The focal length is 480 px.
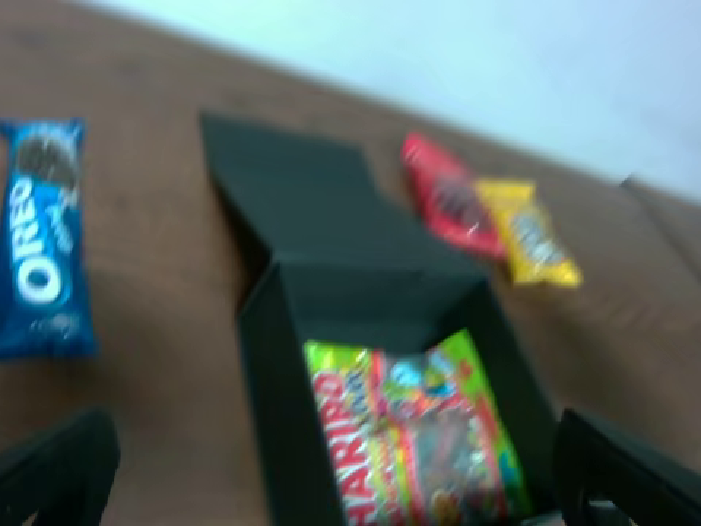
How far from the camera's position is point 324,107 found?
0.594 m

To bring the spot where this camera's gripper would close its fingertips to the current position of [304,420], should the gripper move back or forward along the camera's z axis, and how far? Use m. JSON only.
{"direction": "forward", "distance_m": 0.166}

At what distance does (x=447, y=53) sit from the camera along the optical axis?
0.675 metres

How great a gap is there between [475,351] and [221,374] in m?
0.211

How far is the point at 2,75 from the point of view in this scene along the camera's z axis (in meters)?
0.372

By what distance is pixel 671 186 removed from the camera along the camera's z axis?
1.087 metres

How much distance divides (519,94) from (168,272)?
2.127ft

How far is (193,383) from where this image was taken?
1.000ft

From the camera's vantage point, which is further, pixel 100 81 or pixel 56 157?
pixel 100 81

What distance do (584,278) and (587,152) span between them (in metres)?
0.372

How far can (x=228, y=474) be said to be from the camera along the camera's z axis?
28.3 cm

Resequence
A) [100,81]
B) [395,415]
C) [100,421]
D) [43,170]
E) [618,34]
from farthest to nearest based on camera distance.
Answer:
1. [618,34]
2. [100,81]
3. [395,415]
4. [43,170]
5. [100,421]

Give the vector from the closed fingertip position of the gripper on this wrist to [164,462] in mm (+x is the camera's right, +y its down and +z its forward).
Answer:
(-103, 82, 174)

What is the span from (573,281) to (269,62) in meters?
0.470

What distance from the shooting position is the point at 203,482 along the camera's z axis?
273mm

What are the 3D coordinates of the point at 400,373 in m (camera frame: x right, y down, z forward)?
(0.039, 0.087, 0.375)

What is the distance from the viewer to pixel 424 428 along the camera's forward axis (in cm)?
35.0

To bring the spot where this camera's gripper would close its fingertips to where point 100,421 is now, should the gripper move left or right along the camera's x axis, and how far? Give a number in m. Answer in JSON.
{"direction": "left", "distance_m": 0.043}

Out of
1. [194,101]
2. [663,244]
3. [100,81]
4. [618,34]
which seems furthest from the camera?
[663,244]

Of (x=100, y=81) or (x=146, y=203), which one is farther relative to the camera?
(x=100, y=81)

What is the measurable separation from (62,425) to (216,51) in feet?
1.823

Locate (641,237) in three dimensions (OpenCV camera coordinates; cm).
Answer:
(52.6, -4.6, 87.6)

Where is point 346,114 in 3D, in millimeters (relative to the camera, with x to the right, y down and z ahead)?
(-6, -191, 612)

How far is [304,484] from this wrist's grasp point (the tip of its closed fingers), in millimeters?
183

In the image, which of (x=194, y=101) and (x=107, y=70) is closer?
(x=107, y=70)

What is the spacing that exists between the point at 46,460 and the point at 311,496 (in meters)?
0.201

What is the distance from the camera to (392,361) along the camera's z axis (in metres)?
0.378
